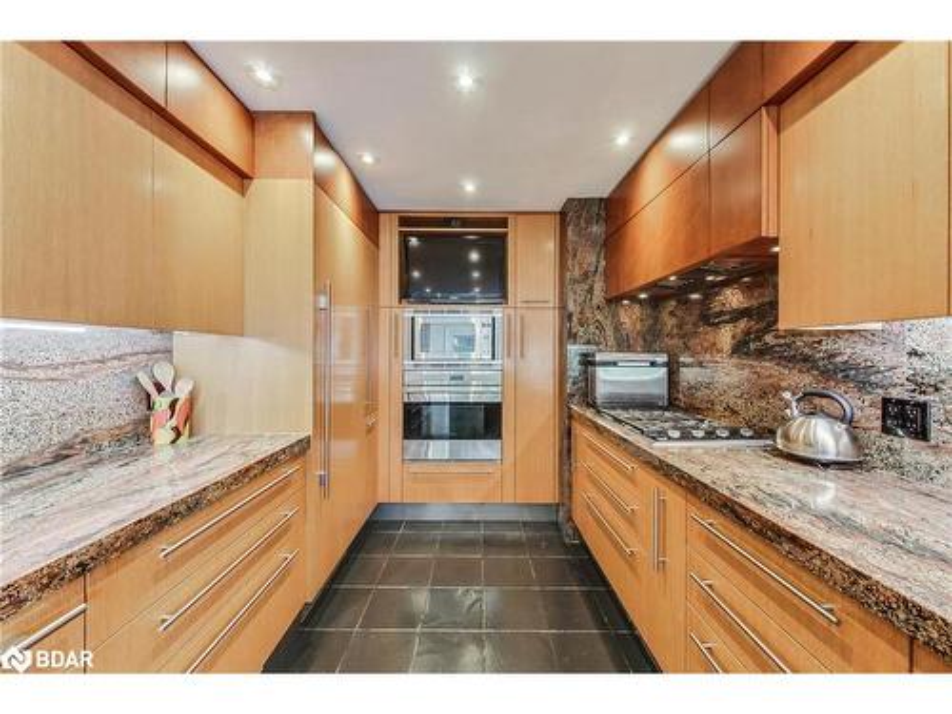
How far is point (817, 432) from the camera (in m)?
1.301
